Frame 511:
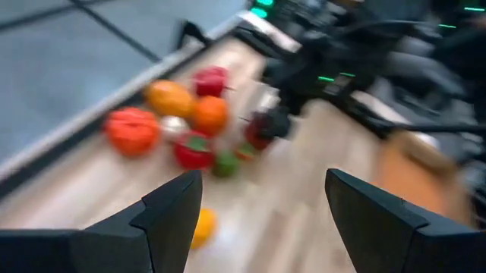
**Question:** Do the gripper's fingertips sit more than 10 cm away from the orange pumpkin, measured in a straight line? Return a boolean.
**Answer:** True

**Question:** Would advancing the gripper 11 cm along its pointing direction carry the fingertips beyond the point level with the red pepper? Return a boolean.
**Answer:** False

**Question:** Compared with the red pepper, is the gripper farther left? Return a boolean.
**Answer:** False

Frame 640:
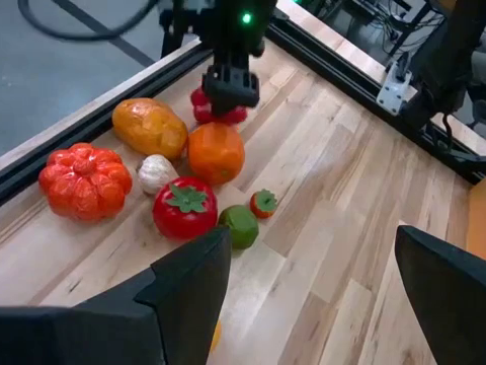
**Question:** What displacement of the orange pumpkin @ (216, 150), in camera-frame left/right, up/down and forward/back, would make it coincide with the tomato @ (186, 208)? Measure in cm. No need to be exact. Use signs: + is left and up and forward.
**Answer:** 2, -6, -5

